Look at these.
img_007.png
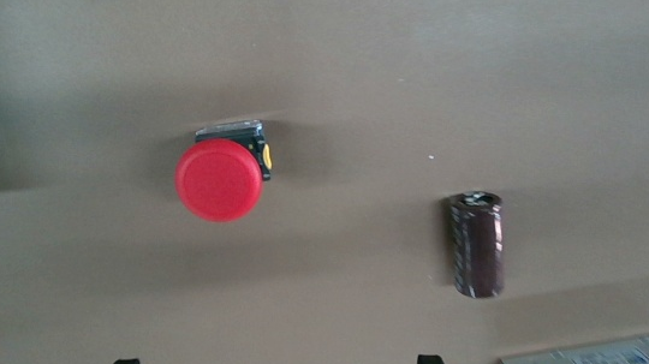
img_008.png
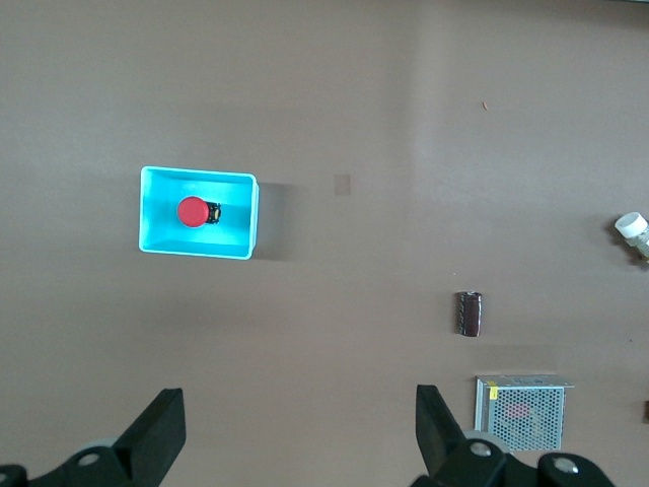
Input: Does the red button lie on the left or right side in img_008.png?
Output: left
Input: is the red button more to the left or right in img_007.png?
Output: left
